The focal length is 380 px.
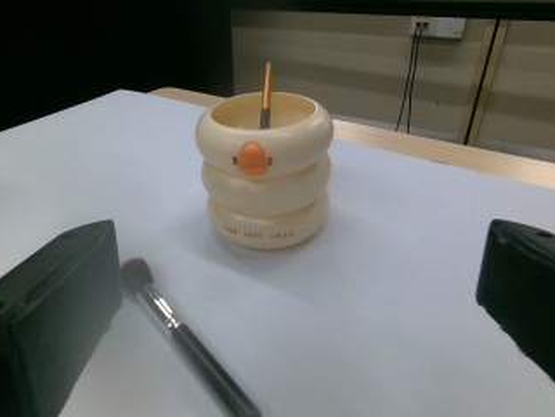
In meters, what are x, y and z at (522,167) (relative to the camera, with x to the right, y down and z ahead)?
(0.277, -0.046, 0.432)

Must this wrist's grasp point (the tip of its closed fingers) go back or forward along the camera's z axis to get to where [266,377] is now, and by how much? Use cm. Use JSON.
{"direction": "forward", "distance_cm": 9.8}

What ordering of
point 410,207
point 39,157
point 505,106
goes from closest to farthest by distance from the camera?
1. point 410,207
2. point 39,157
3. point 505,106

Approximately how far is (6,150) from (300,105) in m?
0.406

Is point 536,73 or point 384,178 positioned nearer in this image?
point 384,178

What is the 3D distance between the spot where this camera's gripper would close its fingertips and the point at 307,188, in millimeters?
161

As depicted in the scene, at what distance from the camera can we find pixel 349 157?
42.2cm

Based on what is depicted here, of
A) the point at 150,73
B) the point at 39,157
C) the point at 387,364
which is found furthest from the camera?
the point at 150,73

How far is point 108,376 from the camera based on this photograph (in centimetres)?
21.2

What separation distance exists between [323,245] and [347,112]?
141.1 centimetres

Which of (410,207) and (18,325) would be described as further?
(410,207)

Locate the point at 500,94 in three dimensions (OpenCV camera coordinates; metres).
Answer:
(0.773, -0.395, 1.322)

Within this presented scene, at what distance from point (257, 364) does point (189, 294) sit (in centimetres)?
7.3

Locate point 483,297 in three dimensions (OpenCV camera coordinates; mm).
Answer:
(47, 20, 87)

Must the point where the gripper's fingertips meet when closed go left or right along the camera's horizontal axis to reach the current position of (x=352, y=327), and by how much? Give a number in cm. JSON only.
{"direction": "right", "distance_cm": 4.2}

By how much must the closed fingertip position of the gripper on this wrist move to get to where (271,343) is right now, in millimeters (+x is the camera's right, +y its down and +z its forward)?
(-9, 75, 116)

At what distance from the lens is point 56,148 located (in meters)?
0.470

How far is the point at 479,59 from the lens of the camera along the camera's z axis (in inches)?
51.05

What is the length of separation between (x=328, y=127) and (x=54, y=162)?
0.349 meters

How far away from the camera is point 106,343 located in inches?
9.06

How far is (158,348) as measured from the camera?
0.227 meters

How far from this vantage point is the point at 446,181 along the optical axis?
37.3 centimetres

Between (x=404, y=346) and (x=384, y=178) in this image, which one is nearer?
(x=404, y=346)

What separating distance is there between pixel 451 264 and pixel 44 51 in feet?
2.948

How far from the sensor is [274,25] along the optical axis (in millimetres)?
1580

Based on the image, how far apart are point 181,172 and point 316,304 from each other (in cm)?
22.9

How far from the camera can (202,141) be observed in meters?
0.264
